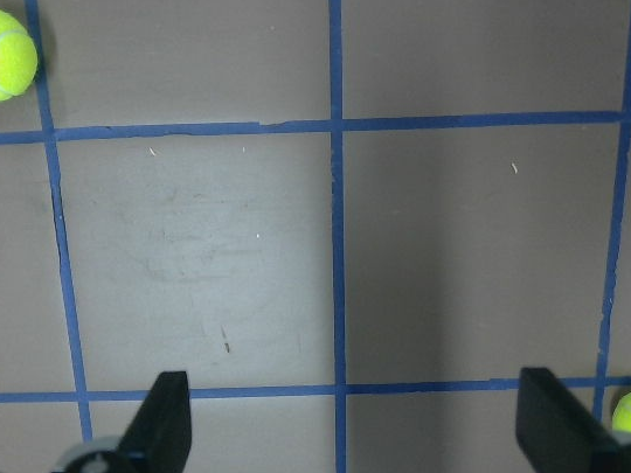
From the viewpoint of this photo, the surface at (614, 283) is 483 millimetres away.
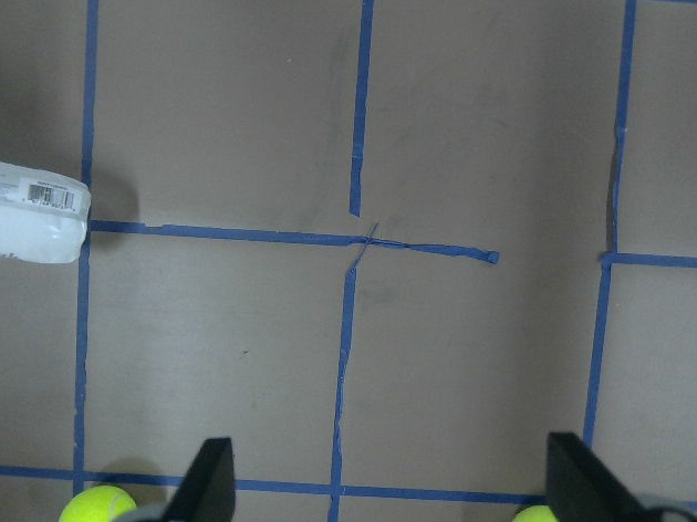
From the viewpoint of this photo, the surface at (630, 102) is 466 millimetres away.
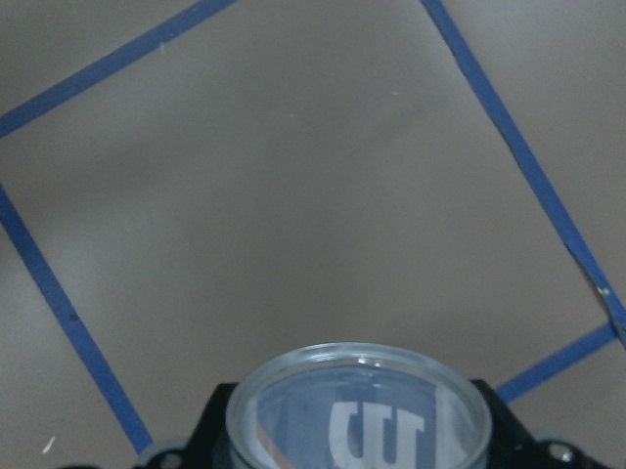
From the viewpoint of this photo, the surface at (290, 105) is 231 millimetres away.
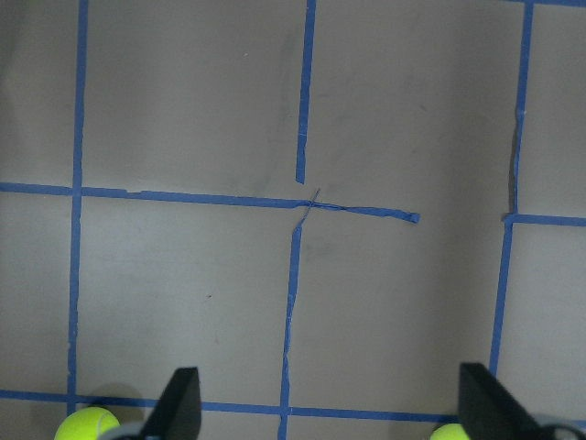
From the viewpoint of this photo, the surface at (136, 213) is 467 millimetres away.
